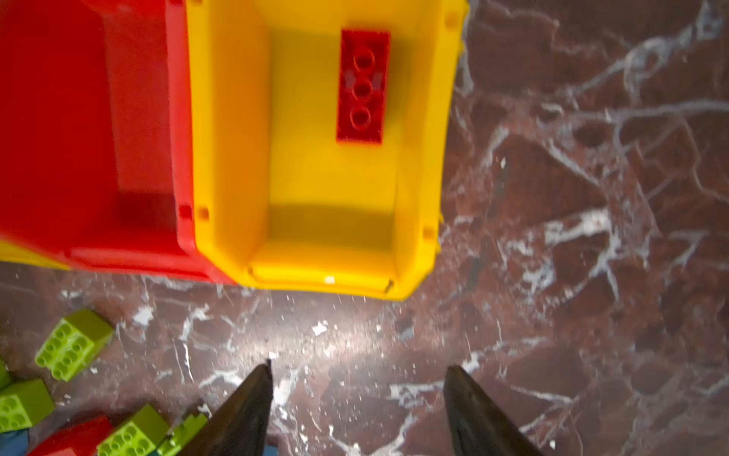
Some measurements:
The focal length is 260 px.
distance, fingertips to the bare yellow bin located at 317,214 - 13 cm
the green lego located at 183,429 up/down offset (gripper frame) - 17 cm down
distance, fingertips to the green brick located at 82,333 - 26 cm
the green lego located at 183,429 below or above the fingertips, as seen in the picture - below
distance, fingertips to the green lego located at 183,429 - 24 cm
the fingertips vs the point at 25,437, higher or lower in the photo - higher
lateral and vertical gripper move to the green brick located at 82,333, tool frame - 23 cm left; 8 cm down
